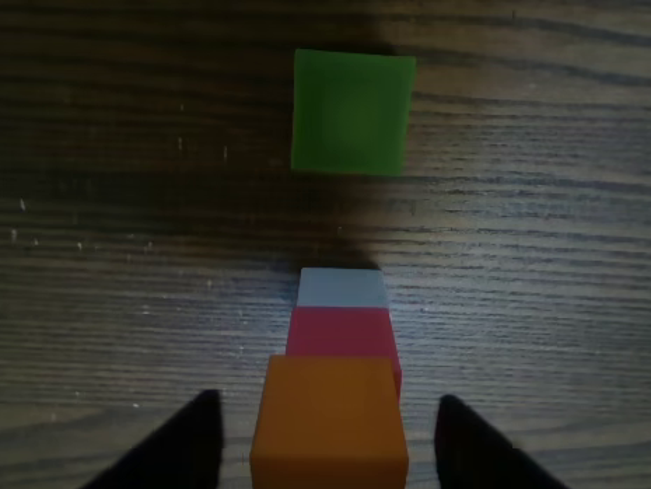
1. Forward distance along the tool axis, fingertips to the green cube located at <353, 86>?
3.5 centimetres
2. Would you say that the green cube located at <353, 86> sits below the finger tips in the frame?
no
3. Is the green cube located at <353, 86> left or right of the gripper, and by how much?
right: 0.4 centimetres
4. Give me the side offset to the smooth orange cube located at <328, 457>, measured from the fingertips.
right: 0.2 centimetres
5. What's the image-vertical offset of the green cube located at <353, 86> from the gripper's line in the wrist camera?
up: 6.3 centimetres
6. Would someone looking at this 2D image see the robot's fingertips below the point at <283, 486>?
no
